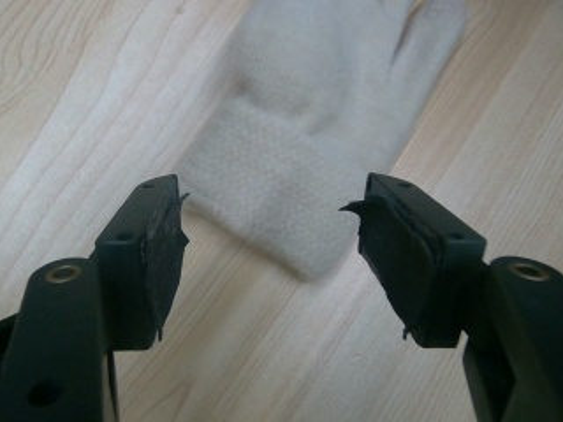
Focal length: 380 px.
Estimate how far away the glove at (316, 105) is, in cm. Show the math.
Real span: about 9.6 cm
Edge pixels: (223, 58), (401, 148)
Span in pixels = sqrt((401 - 223)^2 + (148 - 58)^2) = 199 px
Depth = focal length * real span / span in pixels = 380 * 9.6 / 199 = 18.3 cm
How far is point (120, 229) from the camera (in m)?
0.080
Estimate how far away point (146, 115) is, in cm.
17.5
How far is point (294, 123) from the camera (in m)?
0.159
